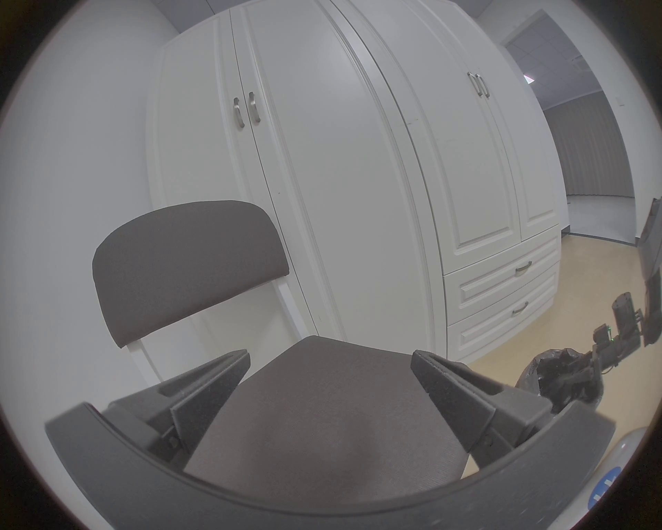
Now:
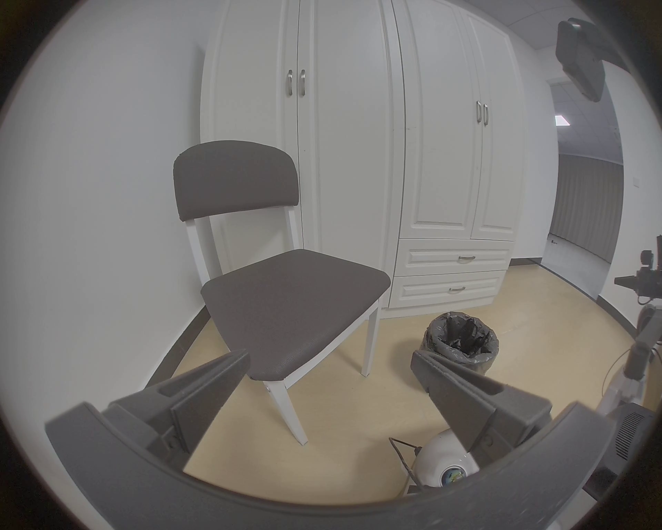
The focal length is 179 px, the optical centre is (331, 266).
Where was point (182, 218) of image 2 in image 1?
[120, 343]
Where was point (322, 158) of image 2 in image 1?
[306, 196]
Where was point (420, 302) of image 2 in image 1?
[484, 342]
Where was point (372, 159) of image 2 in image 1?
[376, 177]
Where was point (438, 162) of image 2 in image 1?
[459, 156]
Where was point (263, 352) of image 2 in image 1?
out of view
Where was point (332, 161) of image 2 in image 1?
[322, 197]
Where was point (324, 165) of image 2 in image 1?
[313, 206]
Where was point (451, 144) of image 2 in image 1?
[465, 129]
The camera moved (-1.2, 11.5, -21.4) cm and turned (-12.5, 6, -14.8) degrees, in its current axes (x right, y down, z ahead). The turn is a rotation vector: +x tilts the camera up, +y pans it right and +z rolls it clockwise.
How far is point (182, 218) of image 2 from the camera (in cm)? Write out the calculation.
Match in image 1: (120, 343)
Lens distortion: too large to triangulate
Depth: about 35.6 cm
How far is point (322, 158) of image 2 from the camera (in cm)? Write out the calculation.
Match in image 1: (306, 196)
Lens distortion: too large to triangulate
Depth: about 58.1 cm
